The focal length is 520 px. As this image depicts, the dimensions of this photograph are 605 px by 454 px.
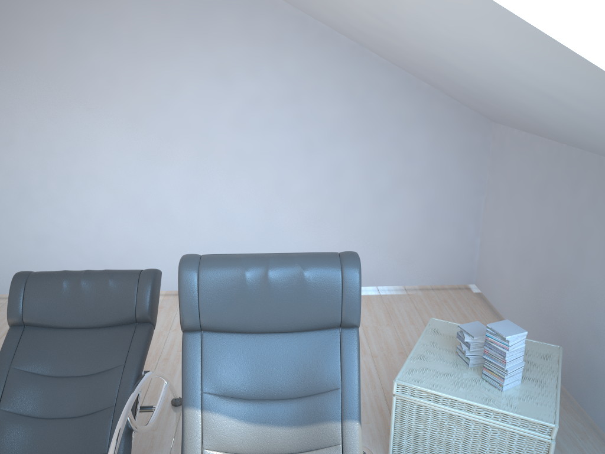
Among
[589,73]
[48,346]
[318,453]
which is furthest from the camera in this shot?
[48,346]

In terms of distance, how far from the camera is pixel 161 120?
418 cm

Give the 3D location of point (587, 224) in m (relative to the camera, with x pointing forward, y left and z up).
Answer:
(3.03, -1.65, 0.01)

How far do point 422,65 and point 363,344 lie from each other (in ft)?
6.52

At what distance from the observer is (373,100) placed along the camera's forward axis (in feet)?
13.8

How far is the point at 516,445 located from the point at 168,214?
3.13m

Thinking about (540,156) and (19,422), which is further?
(540,156)

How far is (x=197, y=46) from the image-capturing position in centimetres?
402

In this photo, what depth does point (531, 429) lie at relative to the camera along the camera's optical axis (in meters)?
2.33

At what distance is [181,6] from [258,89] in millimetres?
821

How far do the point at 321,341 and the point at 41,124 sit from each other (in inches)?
126

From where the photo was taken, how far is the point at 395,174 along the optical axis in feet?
14.5

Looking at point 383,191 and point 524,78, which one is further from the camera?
point 383,191

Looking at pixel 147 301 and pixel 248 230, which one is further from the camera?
pixel 248 230

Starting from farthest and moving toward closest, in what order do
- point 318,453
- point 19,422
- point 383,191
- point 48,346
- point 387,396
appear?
point 383,191 → point 387,396 → point 48,346 → point 19,422 → point 318,453

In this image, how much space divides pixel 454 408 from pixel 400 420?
30 cm

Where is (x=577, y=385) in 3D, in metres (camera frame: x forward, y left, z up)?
(3.16, -1.66, -0.95)

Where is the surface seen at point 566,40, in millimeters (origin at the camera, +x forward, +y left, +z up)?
(1349, -681, 480)

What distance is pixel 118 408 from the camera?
7.74 ft

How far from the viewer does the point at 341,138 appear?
4294 mm

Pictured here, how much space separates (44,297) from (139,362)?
62cm

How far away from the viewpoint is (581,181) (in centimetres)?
308

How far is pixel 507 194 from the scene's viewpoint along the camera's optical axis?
13.4 ft
